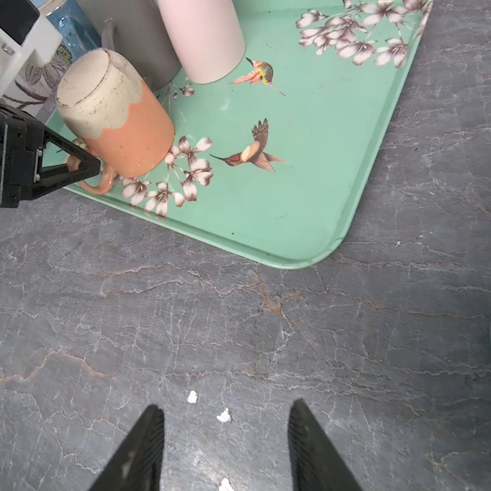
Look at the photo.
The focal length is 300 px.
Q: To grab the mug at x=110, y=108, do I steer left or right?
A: Left.
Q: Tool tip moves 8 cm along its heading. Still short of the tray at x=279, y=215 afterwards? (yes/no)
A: Yes.
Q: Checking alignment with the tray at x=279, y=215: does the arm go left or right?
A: Right.
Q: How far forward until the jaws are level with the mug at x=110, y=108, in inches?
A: 9.6 in.
